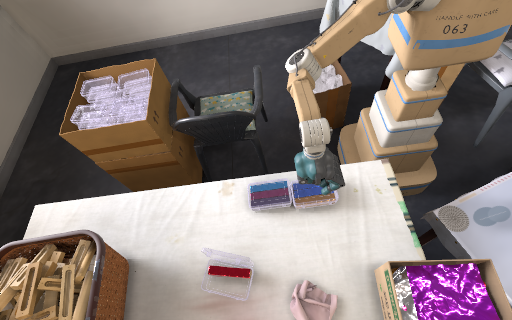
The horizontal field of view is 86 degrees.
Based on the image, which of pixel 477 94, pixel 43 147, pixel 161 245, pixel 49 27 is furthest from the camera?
pixel 49 27

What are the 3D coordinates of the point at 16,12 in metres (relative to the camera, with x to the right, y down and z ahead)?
(-2.280, -1.404, 2.601)

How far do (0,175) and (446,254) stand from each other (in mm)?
3382

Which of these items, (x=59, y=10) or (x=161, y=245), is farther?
(x=59, y=10)

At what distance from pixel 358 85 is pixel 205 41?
1.674 m

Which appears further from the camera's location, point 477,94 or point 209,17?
point 209,17

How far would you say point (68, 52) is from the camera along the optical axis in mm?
3005

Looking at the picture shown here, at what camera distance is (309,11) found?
278.6 cm

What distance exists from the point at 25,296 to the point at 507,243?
1626mm

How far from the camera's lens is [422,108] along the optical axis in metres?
1.266

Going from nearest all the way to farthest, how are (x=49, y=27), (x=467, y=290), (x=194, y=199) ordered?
(x=467, y=290) < (x=194, y=199) < (x=49, y=27)

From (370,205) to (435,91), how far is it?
604 mm

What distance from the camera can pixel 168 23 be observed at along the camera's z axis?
280.1cm

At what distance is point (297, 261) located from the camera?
99.3 centimetres

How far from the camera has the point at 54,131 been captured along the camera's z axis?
2.597 m

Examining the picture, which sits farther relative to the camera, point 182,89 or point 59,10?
point 59,10

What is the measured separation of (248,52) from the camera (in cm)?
275.0

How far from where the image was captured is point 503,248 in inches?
40.58

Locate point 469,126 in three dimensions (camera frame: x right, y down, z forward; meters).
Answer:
(1.550, -0.243, 1.984)

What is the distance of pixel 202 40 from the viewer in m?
2.960

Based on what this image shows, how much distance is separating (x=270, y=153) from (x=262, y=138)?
0.159 meters

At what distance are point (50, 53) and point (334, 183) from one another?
3.524 meters

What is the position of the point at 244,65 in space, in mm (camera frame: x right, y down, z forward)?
(-112, -921, 2663)
